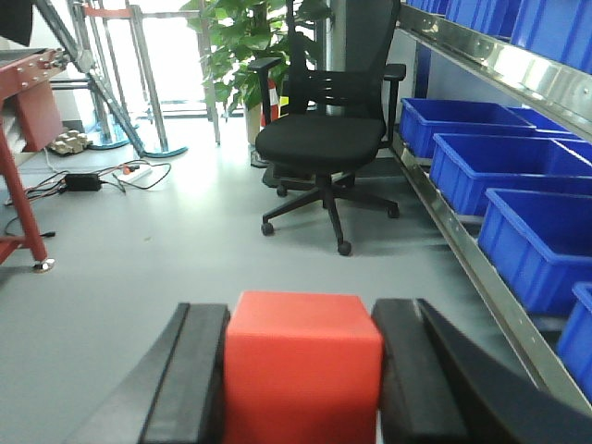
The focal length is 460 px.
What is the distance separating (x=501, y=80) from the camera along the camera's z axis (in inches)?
43.43

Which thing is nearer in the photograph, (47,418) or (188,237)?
(47,418)

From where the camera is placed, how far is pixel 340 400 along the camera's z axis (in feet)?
0.301

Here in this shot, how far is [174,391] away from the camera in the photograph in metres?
0.078

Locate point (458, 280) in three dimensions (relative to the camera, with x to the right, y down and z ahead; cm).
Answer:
(61.6, 28.1, 174.0)

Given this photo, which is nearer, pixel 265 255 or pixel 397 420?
pixel 397 420

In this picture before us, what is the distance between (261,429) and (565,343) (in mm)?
1060

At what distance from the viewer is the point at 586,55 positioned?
85.2 cm

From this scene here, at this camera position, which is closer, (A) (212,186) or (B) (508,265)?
(B) (508,265)

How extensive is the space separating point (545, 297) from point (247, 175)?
1.839m

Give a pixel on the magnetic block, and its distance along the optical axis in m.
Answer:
(302, 369), 0.091 m

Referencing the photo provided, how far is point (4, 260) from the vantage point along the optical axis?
1.809 meters

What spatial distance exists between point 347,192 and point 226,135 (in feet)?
4.633

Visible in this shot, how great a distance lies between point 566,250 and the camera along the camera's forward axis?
1.278 meters

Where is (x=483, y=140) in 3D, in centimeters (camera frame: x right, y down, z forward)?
(67.3, -24.0, 165.1)

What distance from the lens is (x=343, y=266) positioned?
183.3 cm

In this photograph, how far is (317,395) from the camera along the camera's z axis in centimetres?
9.1

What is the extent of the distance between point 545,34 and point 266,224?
1.307 meters
